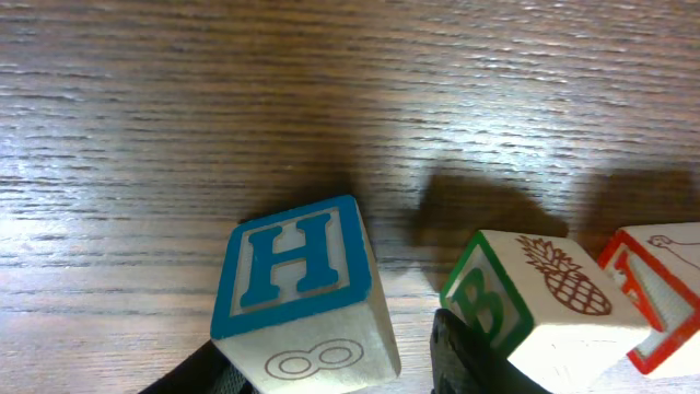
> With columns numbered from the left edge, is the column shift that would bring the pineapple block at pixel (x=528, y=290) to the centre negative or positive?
negative
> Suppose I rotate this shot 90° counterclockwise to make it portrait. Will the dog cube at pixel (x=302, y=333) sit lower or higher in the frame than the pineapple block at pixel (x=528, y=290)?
lower
